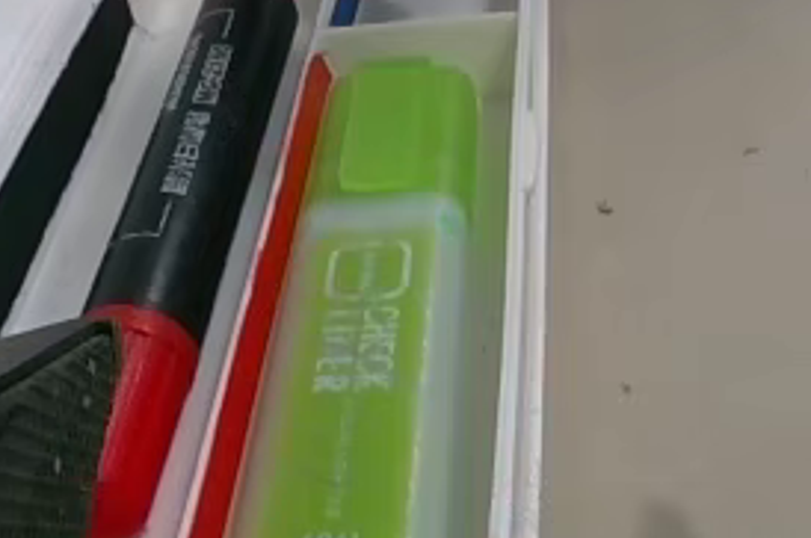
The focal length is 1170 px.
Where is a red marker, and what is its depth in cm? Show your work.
Position in the image: (155, 288)
Edge pixels: (108, 245), (216, 277)
Size in the image = sqrt((216 - 108)^2 + (277 - 245)^2) = 113 px
Actual size: about 1.6 cm
Distance = focal length * actual size / size in the image = 1170 * 1.6 / 113 = 16.6 cm
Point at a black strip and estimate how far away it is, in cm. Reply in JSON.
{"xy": [4, 243], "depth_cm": 18.5}
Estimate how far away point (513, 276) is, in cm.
15.5
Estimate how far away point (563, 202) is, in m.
0.182
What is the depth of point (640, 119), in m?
0.192
